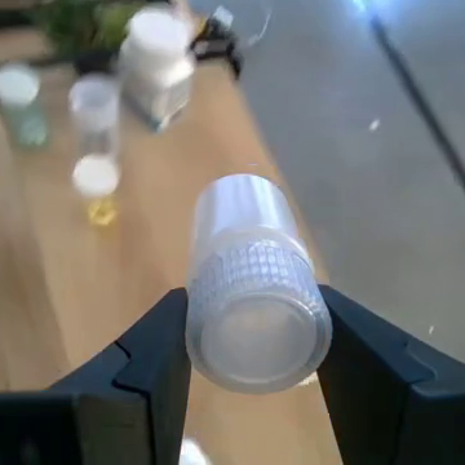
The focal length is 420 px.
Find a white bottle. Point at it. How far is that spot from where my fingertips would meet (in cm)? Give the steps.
Where the fingertips would meet: at (254, 305), depth ≈ 10.9 cm
White bottle: at (158, 63), depth ≈ 28.3 cm
Forward = object depth - fingertip depth = 28.3 - 10.9 = 17.4 cm
Right of the fingertips ≈ -4.8 cm
Down from the fingertips ≈ -13.4 cm
Distance = √(forward² + right² + down²) = √(17.4² + (-4.8)² + (-13.4)²) = 22.5 cm
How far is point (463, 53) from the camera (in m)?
2.012
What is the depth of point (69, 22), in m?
0.430
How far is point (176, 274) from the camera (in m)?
0.308
